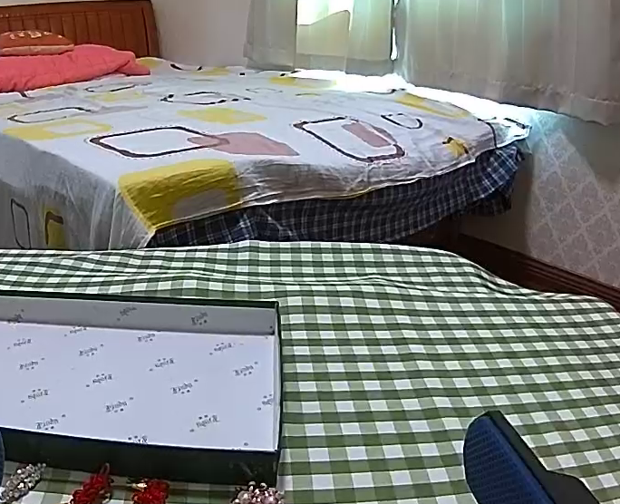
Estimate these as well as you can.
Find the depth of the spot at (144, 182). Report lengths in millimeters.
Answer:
813 mm
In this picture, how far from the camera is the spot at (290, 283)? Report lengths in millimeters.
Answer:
648 mm
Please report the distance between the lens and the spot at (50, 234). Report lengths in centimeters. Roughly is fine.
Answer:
95 cm
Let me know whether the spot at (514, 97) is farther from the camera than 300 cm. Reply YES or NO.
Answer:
NO
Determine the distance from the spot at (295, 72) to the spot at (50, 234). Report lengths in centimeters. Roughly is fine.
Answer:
166 cm
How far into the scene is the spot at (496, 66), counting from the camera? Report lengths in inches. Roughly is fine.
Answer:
66 in
